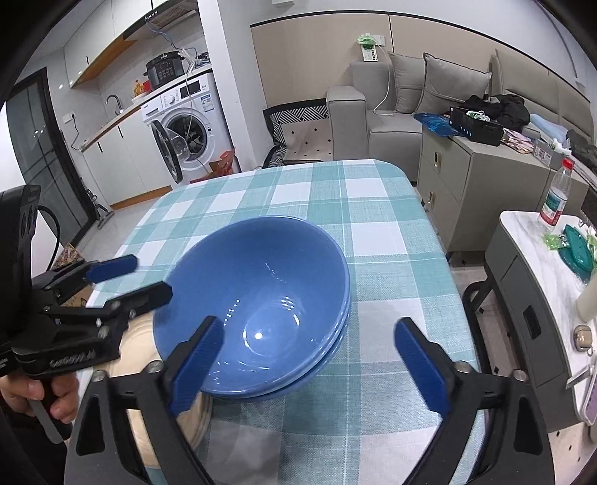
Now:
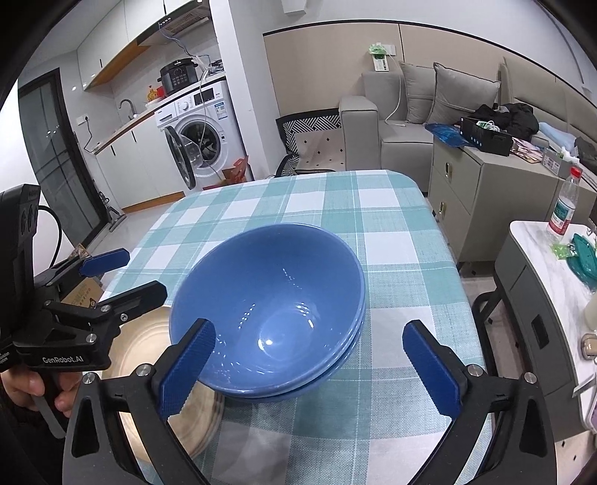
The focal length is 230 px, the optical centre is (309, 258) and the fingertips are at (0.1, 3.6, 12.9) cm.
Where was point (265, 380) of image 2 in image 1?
[253, 378]
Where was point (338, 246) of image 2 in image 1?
[324, 239]
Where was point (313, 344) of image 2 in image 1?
[299, 339]
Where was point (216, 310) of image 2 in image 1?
[202, 306]
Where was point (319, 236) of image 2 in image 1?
[305, 229]
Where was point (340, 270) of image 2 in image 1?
[326, 264]
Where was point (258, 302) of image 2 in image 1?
[244, 296]
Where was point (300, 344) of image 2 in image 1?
[286, 339]
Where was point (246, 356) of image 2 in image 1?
[233, 354]
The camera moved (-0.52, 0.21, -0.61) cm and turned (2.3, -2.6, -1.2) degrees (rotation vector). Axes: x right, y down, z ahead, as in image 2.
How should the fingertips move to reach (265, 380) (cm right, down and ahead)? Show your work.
Match in image 1: (253, 378)
Lens distortion: too large to triangulate
Estimated depth ≈ 17.0 cm
Right of the camera ≈ -3.7 cm
Down from the camera ≈ 10.2 cm
Offset = (right, down, depth) − fingertips = (-3.7, 10.2, 17.0) − (0.1, 3.6, 12.9) = (-3.8, 6.6, 4.1) cm
If I closed now, would that point be between the fingertips? no
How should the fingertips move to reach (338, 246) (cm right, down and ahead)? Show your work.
Match in image 1: (324, 239)
Lens distortion: small
Without the rotation = (324, 239) rotated by (-2.3, 2.6, 1.2) degrees = (335, 249)
Disparity in x = 335 − 338 = -3 px, too small to triangulate
Estimated depth ≈ 19.4 cm
Right of the camera = (x − centre x) × depth / focal length = (338 − 309) × 19.4 / 230 = 2.4 cm
Down from the camera = (y − centre y) × depth / focal length = (246 − 258) × 19.4 / 230 = -1.0 cm
Offset = (right, down, depth) − fingertips = (2.4, -1.0, 19.4) − (0.1, 3.6, 12.9) = (2.3, -4.6, 6.5) cm
If I closed now, would that point be between the fingertips? no
